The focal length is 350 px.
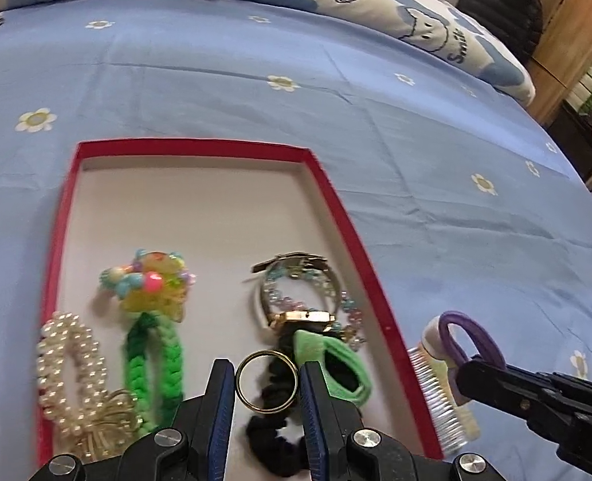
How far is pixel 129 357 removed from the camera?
6.85 inches

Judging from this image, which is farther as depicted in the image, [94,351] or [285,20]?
[285,20]

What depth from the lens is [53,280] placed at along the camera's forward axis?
174 mm

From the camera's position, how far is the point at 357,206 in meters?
0.34

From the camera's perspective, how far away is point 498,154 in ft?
2.01

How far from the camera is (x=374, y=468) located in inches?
2.53

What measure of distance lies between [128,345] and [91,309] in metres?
0.04

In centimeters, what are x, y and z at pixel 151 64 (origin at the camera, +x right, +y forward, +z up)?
(-18.6, 40.8, 24.2)

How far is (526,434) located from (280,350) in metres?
0.24

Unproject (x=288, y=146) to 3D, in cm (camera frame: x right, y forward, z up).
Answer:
(-0.6, 32.8, 8.9)

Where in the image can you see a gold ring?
[265, 381]

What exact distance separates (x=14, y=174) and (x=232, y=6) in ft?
2.13

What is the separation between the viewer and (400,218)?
0.36 metres

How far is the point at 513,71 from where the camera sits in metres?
1.00

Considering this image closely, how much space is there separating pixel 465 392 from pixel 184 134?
324 millimetres

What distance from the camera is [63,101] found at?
31.6cm

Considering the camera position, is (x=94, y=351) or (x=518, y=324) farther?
(x=518, y=324)

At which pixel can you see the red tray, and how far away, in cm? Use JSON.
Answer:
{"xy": [56, 248], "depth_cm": 18.7}

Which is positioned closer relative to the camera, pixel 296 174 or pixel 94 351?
pixel 94 351
